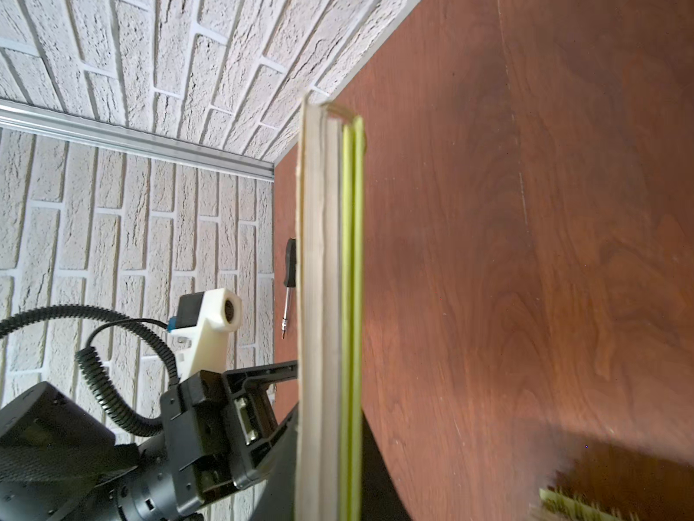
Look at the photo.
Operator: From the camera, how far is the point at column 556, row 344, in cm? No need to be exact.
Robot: Roughly 20 cm.
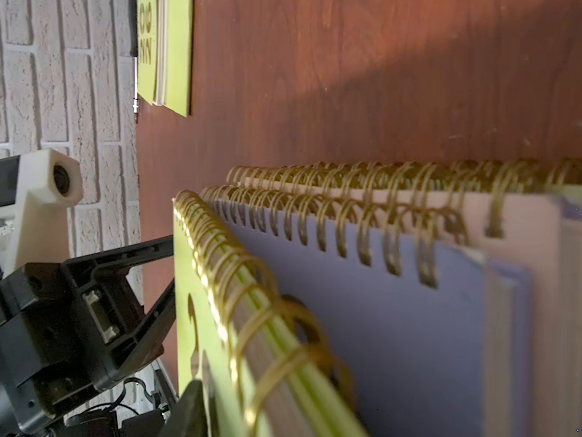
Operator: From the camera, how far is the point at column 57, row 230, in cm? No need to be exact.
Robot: Roughly 23 cm.
